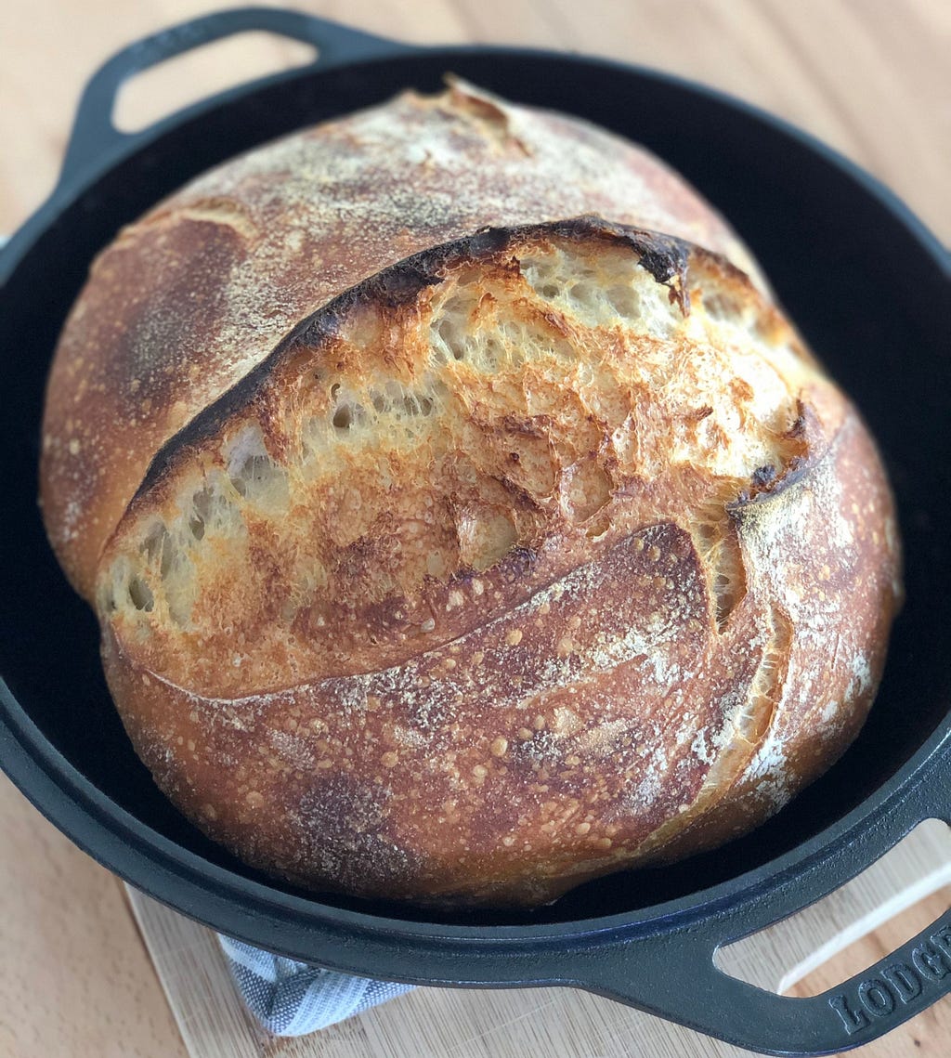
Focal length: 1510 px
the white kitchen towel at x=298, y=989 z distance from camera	38.0cm.
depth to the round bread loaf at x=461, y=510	35.7cm.
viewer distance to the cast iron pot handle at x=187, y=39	48.0cm.
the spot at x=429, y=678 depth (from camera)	35.6cm.
